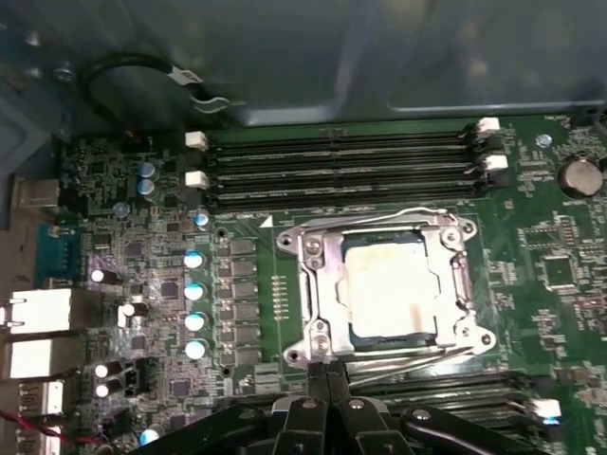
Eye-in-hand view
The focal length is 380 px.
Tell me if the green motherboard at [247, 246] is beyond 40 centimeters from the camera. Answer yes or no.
No
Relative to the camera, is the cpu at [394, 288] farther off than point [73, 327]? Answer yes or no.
Yes
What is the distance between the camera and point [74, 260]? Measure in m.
0.182 meters
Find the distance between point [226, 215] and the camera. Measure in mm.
192 millimeters
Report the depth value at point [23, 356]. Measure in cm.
14.7 centimeters
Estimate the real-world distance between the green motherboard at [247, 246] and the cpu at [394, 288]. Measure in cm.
7.4 centimeters
